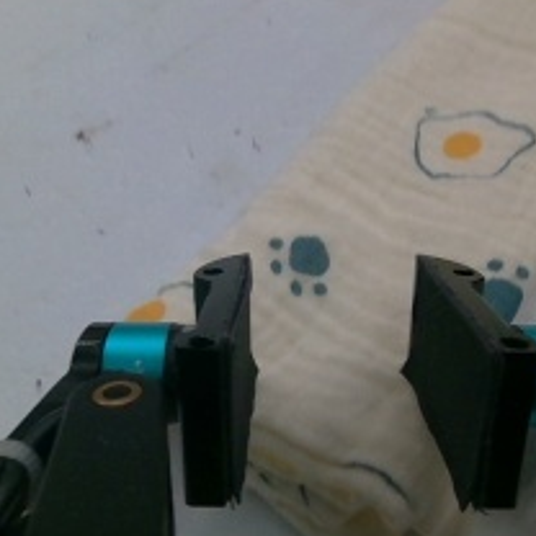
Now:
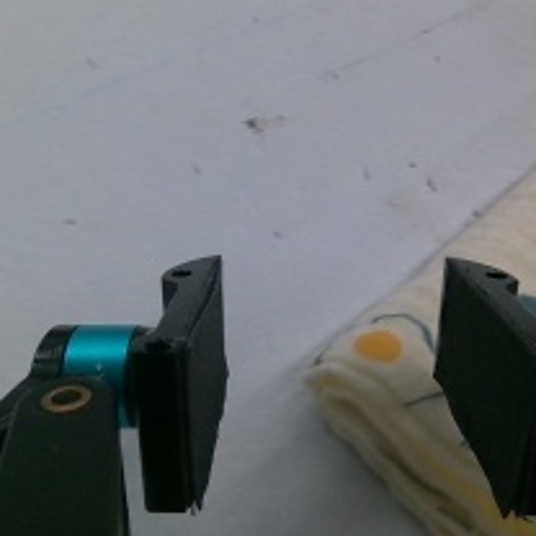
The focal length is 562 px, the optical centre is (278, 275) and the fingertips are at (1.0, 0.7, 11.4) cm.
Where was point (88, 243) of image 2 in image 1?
out of view
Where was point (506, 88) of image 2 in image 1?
[336, 32]
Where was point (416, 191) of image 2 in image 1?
[239, 157]
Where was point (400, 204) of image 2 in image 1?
[223, 173]
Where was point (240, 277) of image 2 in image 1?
[66, 278]
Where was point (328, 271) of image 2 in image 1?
[150, 254]
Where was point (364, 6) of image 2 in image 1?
out of view
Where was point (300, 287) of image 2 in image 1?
[122, 275]
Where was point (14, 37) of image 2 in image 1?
out of view
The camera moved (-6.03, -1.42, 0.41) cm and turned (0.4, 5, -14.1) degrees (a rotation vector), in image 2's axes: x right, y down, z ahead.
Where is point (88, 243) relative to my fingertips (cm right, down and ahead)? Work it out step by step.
Same point in image 1: out of view, so can't triangulate
Depth ≈ 14.3 cm
Right of the camera = (x − centre x) × depth / focal length = (88 − 278) × 14.3 / 562 = -4.8 cm
Down from the camera = (y − centre y) × depth / focal length = (243 − 275) × 14.3 / 562 = -0.8 cm
Offset = (right, down, depth) − fingertips = (-4.8, -0.8, 14.3) − (1.0, 0.7, 11.4) = (-5.8, -1.5, 2.9) cm
Would the fingertips close on that exact spot? no
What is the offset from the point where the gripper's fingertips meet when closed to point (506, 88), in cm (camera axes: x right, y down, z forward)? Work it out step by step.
Same point in image 1: (336, 32)
Lens distortion: small
Corrected for the turn = (336, 32) rotated by (-0.4, -5, 14.1) degrees = (343, 54)
Disparity in x = 343 − 506 = -163 px
Pixels from centre = 343 − 278 = 65 px
Depth = (focal length × move right − pixels from centre × move ahead) / disparity = (562 × (-6.03) − 65 × 0.41) / (-163) = (-3388.86 − 26.65) / (-163) = -3415.51 / (-163) = 21.0 cm
Right of the camera = (x − centre x) × depth / focal length = (506 − 278) × 21.0 / 562 = 8.5 cm
Down from the camera = (y − centre y) × depth / focal length = (88 − 275) × 21.0 / 562 = -7.0 cm
Offset = (right, down, depth) − fingertips = (8.5, -7.0, 21.0) − (1.0, 0.7, 11.4) = (7.5, -7.7, 9.6) cm
Would the fingertips close on that exact spot? no
